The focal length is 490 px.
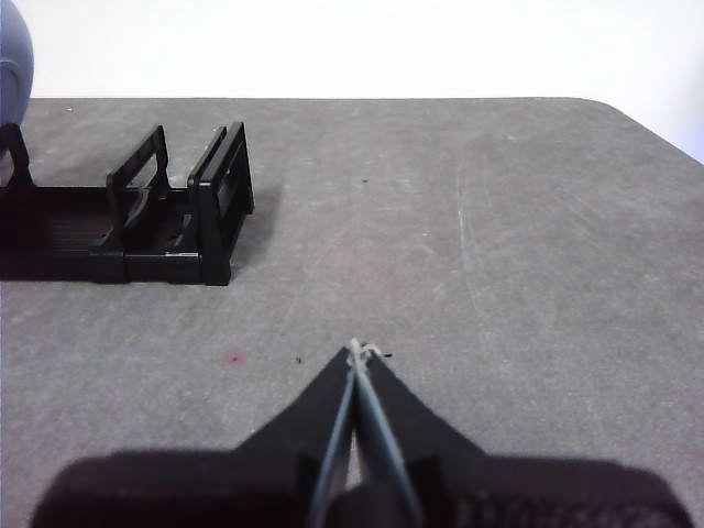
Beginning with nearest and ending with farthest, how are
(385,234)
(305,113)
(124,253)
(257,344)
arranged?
1. (257,344)
2. (124,253)
3. (385,234)
4. (305,113)

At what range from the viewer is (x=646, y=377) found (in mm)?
280

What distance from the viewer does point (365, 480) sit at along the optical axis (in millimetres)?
113

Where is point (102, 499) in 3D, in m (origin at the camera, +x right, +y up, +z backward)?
(-0.027, -0.025, -0.052)

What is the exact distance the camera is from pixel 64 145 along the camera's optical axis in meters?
0.547

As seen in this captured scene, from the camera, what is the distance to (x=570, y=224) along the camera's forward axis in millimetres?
422

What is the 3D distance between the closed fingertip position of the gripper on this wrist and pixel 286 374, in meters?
0.154

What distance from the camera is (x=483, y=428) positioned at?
25.0 centimetres

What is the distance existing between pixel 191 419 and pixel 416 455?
0.202 m

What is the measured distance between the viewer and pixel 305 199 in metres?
0.455

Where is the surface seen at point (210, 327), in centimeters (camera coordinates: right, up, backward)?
(-9.3, -4.0, -30.8)

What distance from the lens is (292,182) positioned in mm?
484

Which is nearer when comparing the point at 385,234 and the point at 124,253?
the point at 124,253

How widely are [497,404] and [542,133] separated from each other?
44.2cm

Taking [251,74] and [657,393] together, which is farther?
[251,74]

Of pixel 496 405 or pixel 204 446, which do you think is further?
pixel 496 405

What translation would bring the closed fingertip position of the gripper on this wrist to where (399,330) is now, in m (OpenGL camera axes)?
(0.024, -0.017, -0.175)

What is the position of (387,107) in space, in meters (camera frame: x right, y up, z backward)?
(0.037, 0.214, -0.683)

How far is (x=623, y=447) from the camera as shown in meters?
0.243

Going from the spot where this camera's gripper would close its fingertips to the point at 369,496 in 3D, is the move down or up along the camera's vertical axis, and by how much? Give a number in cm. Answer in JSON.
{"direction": "down", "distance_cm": 2.2}

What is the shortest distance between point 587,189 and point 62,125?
597mm

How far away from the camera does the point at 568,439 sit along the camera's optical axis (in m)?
0.246

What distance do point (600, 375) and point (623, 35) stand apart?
0.593m

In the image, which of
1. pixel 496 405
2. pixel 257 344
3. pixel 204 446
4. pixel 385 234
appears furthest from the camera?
pixel 385 234

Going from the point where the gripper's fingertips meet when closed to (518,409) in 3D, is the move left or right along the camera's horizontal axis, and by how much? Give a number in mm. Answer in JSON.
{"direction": "right", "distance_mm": 83}

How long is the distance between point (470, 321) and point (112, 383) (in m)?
0.211

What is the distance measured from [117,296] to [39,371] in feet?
0.230
